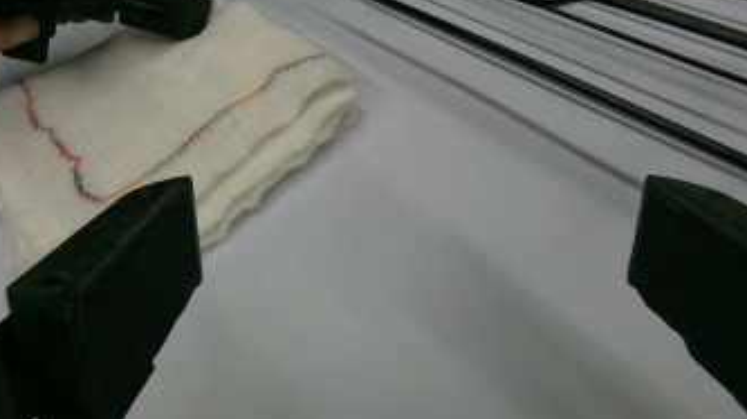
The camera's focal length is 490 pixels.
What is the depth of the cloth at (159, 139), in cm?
20.1
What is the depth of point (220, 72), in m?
0.217
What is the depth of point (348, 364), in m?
0.145
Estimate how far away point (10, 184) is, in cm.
20.2
